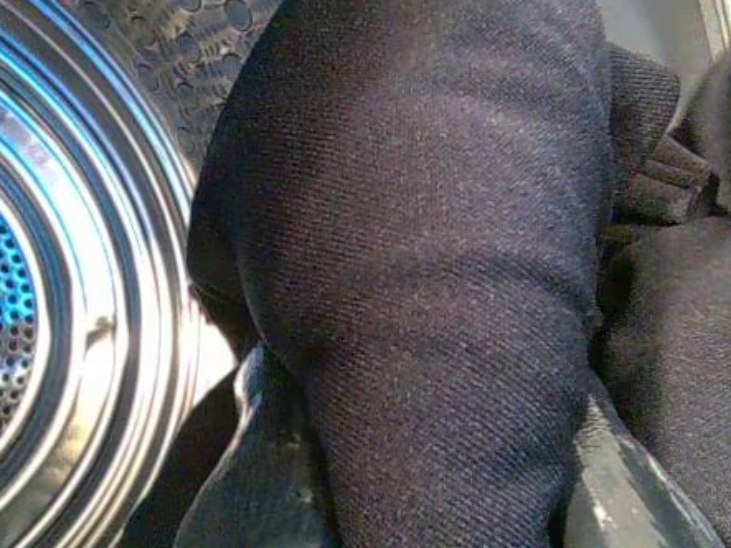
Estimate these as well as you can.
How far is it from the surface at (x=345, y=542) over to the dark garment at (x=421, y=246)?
2.8 centimeters
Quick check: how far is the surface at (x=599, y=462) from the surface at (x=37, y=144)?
54.8 centimeters
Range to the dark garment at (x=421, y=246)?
6.5 centimeters
